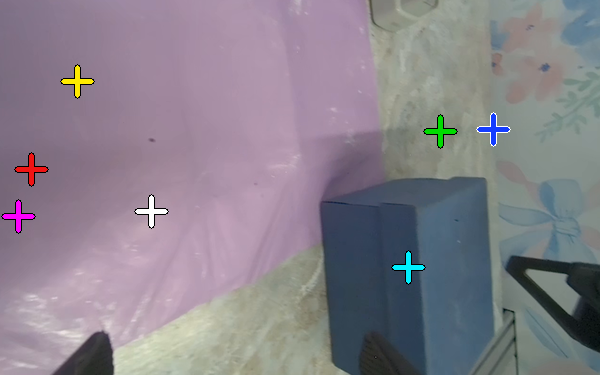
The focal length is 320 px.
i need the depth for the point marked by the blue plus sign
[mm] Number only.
648
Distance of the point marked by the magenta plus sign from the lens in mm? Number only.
116
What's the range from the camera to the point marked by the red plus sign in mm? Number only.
118
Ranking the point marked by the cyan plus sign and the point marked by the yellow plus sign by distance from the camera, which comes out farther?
point marked by the cyan plus sign
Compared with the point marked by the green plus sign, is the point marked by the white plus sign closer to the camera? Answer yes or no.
Yes
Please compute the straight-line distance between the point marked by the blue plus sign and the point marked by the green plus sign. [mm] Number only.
272
